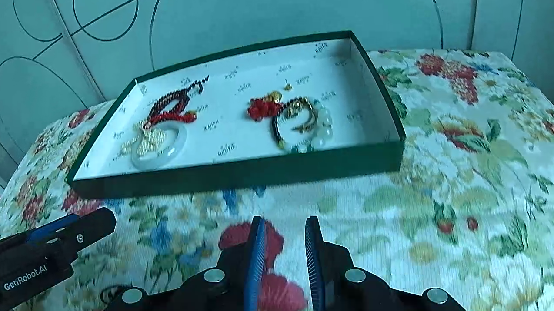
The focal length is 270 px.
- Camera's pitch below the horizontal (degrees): 44
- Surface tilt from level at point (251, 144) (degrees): 1
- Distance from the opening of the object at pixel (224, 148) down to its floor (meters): 0.033
